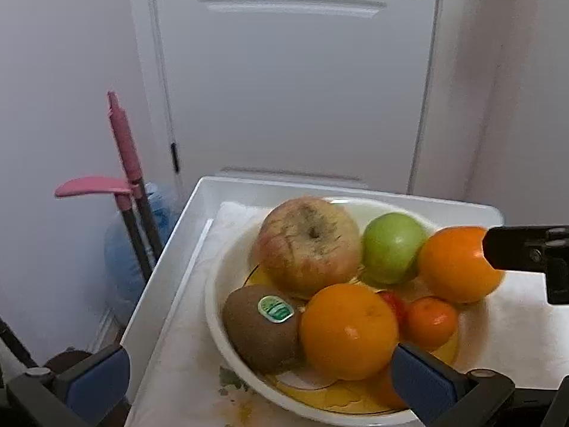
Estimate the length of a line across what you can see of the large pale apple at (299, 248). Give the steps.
True span ≈ 7.3 cm
Opposite edges: (257, 265), (357, 225)
Span in pixels = √((357 − 257)² + (265 − 225)²) = 108 px
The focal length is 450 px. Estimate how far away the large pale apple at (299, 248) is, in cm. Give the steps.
Distance = focal length × true span ÷ span in pixels = 450 × 7.3 ÷ 108 = 30.4 cm
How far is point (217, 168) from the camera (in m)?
1.420
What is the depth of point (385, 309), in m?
0.247
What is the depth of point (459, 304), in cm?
28.6
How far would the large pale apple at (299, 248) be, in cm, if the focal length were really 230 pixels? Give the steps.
Distance = focal length × true span ÷ span in pixels = 230 × 7.3 ÷ 108 = 15.5 cm
